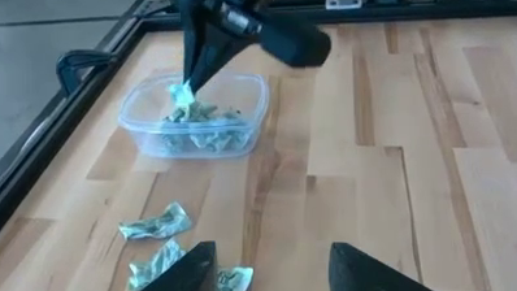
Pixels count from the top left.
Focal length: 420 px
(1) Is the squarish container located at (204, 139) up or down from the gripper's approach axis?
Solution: Down.
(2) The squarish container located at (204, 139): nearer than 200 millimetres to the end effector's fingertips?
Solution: No.
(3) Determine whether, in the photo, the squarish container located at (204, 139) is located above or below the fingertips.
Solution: Above.
